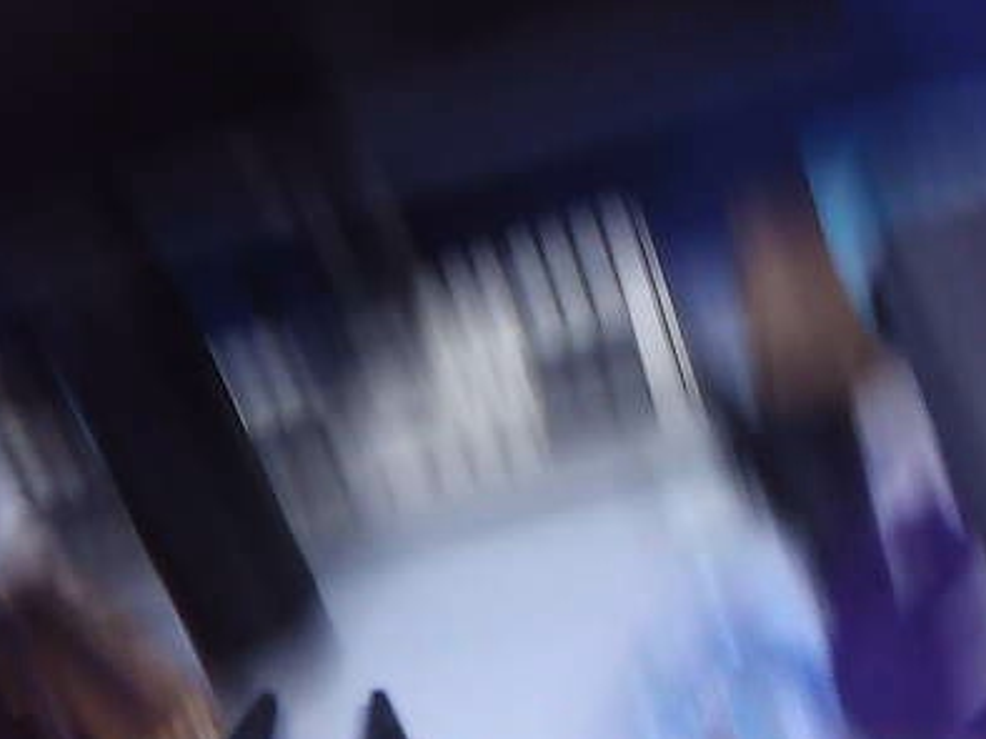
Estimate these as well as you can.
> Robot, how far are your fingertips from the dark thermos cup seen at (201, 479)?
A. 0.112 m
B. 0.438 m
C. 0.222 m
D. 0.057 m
B
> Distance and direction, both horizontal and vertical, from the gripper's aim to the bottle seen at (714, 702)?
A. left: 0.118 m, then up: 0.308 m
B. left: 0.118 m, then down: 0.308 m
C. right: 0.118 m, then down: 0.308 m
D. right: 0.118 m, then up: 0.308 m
C
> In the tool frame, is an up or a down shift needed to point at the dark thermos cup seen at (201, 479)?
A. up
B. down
B
